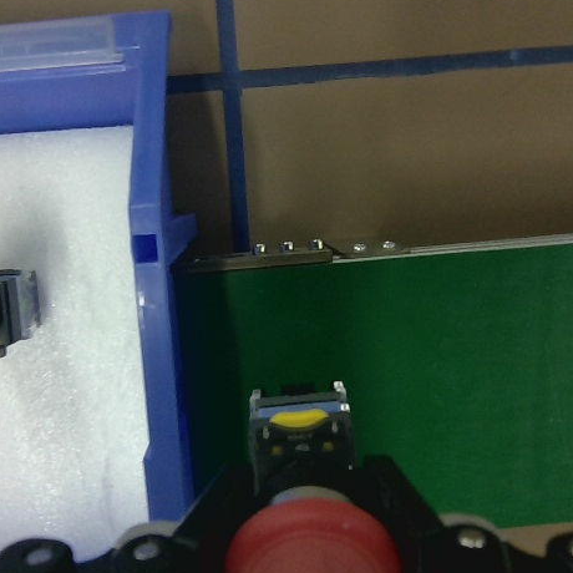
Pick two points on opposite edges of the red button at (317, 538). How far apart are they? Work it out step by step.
Real size ~ 3.4 cm
Opposite edges: (233, 538), (391, 538)
Size in pixels = 391 - 233 = 158 px
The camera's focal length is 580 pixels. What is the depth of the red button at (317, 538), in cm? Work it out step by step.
Distance = focal length * real size / size in pixels = 580 * 3.4 / 158 = 12.5 cm
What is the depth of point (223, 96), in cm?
33.7
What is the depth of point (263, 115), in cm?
33.9
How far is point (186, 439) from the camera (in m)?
0.247
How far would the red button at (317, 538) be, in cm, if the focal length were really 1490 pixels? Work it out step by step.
Distance = focal length * real size / size in pixels = 1490 * 3.4 / 158 = 32.1 cm
